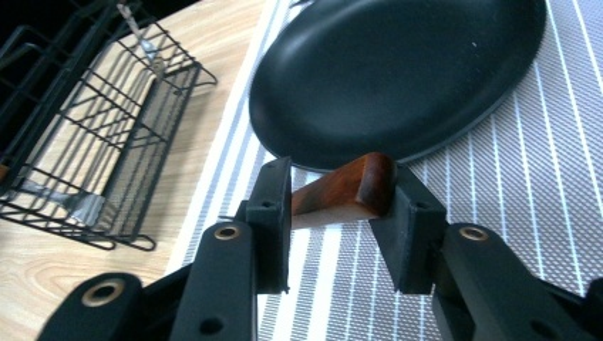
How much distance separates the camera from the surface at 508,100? 186 mm
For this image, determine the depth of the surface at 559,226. 145 mm
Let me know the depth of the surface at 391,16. 258 mm
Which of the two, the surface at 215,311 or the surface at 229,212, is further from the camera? the surface at 229,212
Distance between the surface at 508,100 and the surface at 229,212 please 211 mm
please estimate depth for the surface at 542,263 141 mm
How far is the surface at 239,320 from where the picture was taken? 49 mm
